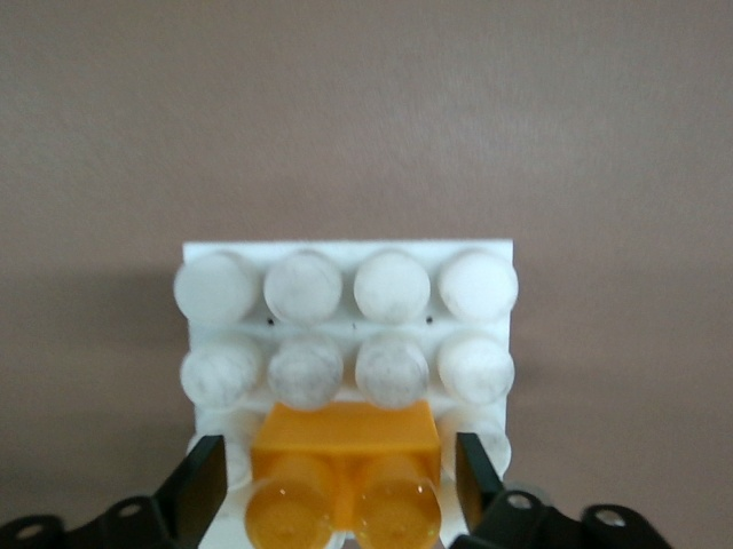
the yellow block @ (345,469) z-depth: 0.142 m
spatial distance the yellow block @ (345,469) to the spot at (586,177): 0.141 m
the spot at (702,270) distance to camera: 0.180 m
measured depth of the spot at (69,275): 0.176 m
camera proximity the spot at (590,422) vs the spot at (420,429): the spot at (420,429)
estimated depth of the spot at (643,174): 0.174 m
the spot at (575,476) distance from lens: 0.192 m
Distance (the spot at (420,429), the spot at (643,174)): 0.132 m
